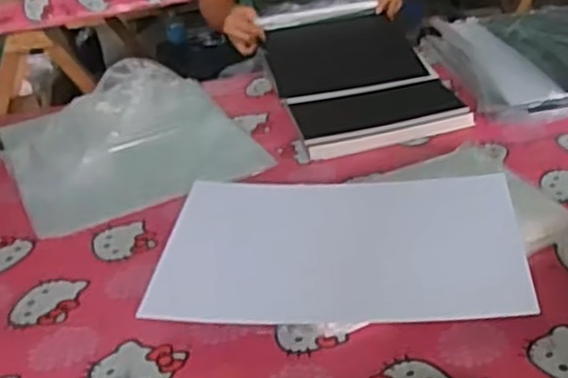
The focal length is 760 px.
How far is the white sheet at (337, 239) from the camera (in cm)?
84.3
